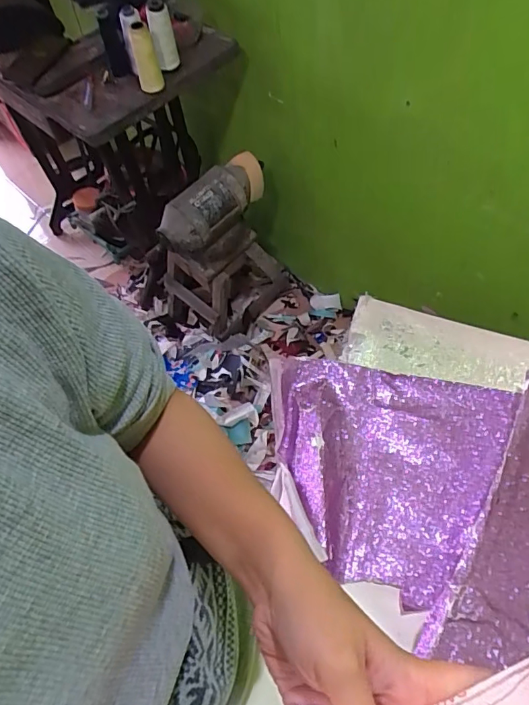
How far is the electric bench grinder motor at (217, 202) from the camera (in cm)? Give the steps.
Opposite edges: (164, 244), (261, 165)
Actual span ~ 30.4 cm
Span in the image = sqrt((261 - 164)**2 + (244 - 165)**2) = 125 px
Focal length ~ 490 px
Depth = focal length * actual span / span in the image = 490 * 30.4 / 125 = 119.2 cm
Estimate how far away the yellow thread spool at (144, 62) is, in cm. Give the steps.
Opposite edges: (136, 21), (155, 93)
Actual span ~ 14.7 cm
Span in the image = sqrt((155 - 136)**2 + (93 - 21)**2) = 74 px
Depth = focal length * actual span / span in the image = 490 * 14.7 / 74 = 97.3 cm
